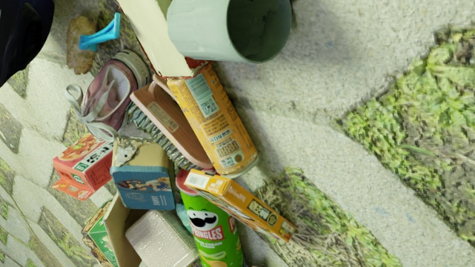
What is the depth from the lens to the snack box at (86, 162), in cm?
116.8
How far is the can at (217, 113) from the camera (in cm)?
84.2
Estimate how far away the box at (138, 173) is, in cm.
103.3
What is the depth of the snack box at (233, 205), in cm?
89.3
